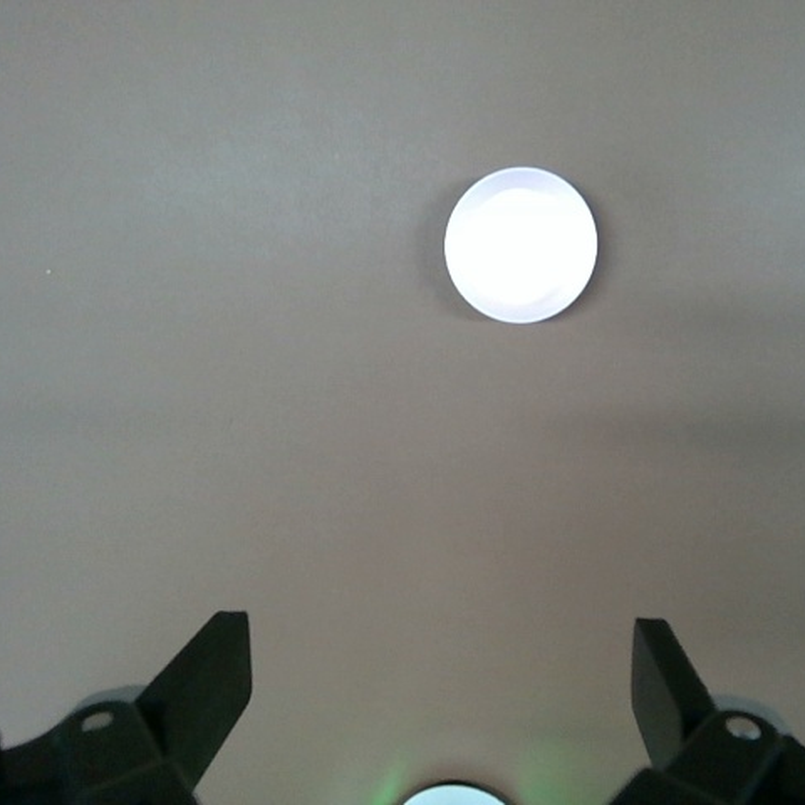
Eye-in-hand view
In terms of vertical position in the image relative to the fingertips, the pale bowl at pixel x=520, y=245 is further up.
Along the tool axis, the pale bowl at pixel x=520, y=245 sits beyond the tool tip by 41 centimeters.
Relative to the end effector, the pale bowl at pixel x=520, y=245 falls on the right.
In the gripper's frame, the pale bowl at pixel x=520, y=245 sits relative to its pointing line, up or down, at 17 centimeters up.
